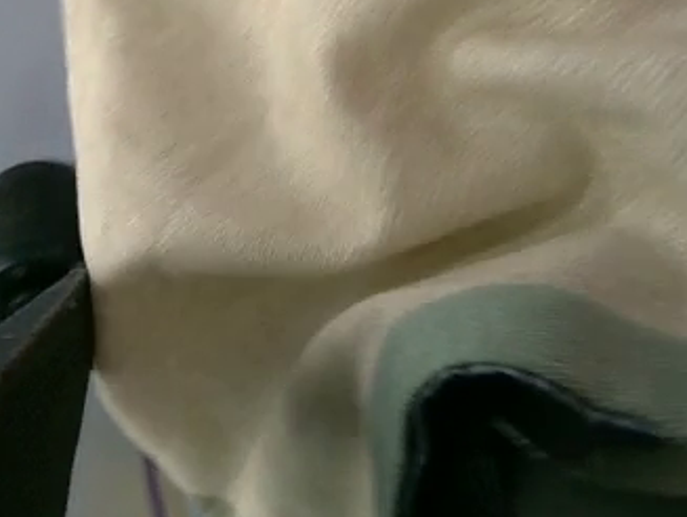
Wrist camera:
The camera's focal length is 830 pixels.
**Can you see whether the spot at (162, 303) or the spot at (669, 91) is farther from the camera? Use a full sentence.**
Of the two, the spot at (162, 303) and the spot at (669, 91), the farther is the spot at (162, 303).

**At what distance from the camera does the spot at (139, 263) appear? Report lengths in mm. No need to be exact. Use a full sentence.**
In this image, the depth of the spot at (139, 263) is roughly 132 millimetres.

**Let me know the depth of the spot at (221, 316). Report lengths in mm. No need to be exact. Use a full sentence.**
Relative to the camera, the spot at (221, 316) sits at a depth of 135 millimetres.

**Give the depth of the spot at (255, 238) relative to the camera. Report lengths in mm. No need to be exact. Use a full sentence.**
The distance from the camera to the spot at (255, 238) comes out to 130 millimetres.

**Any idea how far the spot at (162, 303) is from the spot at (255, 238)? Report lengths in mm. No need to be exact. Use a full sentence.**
As the crow flies, the spot at (162, 303) to the spot at (255, 238) is 19 millimetres.

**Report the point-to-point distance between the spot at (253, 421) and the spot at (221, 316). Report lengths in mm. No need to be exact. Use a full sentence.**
A straight line from the spot at (253, 421) to the spot at (221, 316) would be 19 millimetres long.

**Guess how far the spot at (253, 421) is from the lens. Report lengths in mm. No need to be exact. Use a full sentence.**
The camera is separated from the spot at (253, 421) by 139 millimetres.

